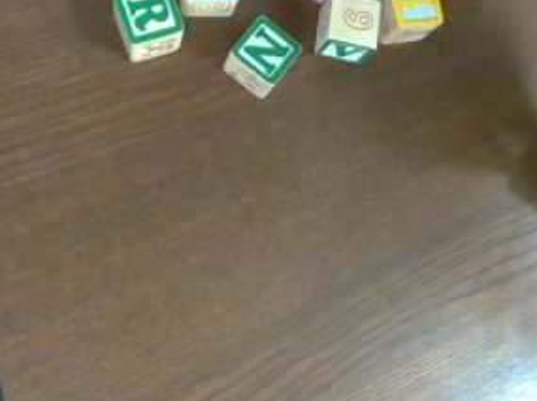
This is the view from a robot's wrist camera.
Question: I'm about to grab the neighbour cube near <266, 51>. How wide is it?
Answer: About 1.2 in.

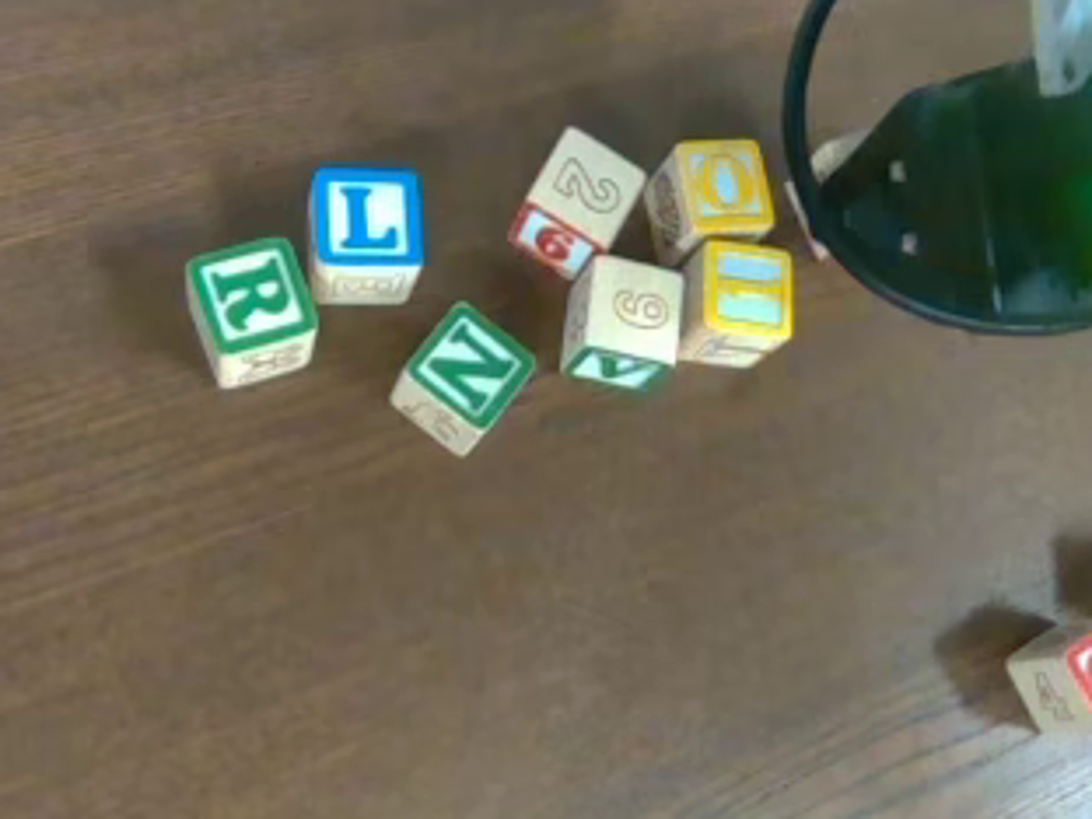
Question: I'm about to grab the blue-faced cube near <369, 232>. How wide is it?
Answer: About 1.2 in.

